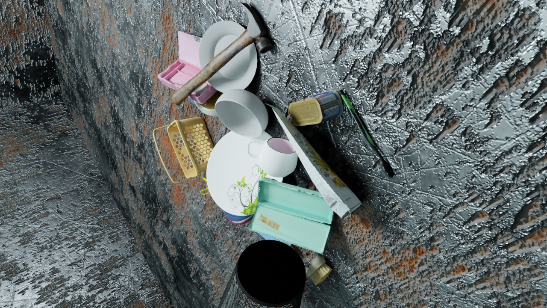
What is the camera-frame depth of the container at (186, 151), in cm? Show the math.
Opposite edges: (174, 120), (196, 176)
True size across the view ≈ 19.3 cm
Apparent size = √((196 - 174)² + (176 - 120)²) = 60 px
Focal length ≈ 390 px
Depth = focal length × true size / apparent size = 390 × 19.3 / 60 = 125.5 cm
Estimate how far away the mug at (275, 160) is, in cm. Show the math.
Opposite edges: (257, 158), (297, 158)
True size across the view ≈ 9.3 cm
Apparent size = 297 - 257 = 40 px
Depth = focal length × true size / apparent size = 390 × 9.3 / 40 = 90.7 cm
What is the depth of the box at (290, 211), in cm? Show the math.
Opposite edges: (257, 205), (330, 226)
True size across the view ≈ 17.5 cm
Apparent size = √((330 - 257)² + (226 - 205)²) = 76 px
Depth = focal length × true size / apparent size = 390 × 17.5 / 76 = 89.8 cm
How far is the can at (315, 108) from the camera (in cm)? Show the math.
Opposite edges: (290, 118), (342, 101)
True size across the view ≈ 10.9 cm
Apparent size = √((342 - 290)² + (118 - 101)²) = 55 px
Depth = focal length × true size / apparent size = 390 × 10.9 / 55 = 77.3 cm
